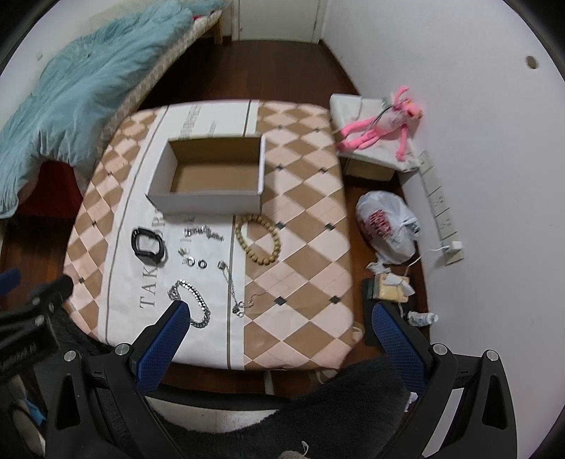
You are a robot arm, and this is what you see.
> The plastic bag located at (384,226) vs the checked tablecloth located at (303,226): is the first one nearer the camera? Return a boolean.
False
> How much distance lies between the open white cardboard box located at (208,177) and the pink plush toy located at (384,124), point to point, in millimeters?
Roughly 764 millimeters.
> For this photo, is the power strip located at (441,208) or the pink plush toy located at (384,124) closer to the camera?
The nearer one is the power strip.
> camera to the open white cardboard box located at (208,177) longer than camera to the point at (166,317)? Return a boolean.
True
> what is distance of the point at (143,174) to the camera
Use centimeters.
Depth: 37.2 centimeters.
